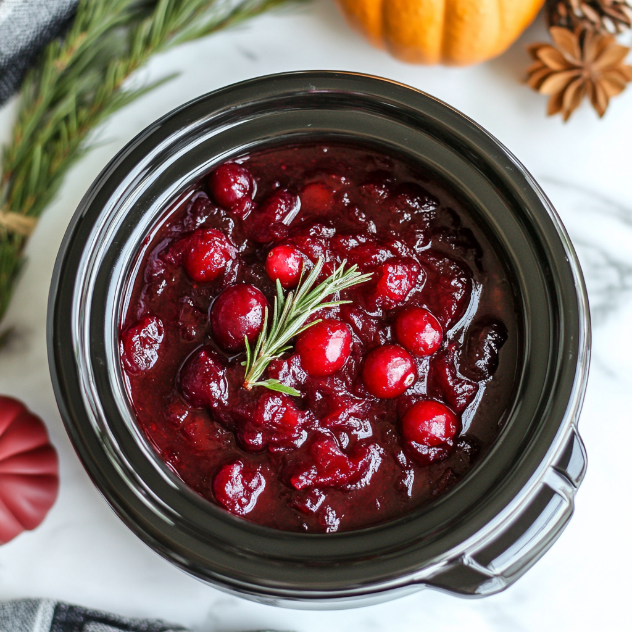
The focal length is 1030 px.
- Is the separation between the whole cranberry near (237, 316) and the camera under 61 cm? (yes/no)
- Yes.
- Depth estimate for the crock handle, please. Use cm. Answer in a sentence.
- From the viewpoint of this photo, the crock handle is 34.8 cm away.
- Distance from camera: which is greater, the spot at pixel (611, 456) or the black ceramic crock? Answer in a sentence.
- Of the spot at pixel (611, 456) and the black ceramic crock, the one sitting further away is the spot at pixel (611, 456).
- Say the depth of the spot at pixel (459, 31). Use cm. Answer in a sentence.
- Measured from the camera, the spot at pixel (459, 31) is 39.1 cm away.
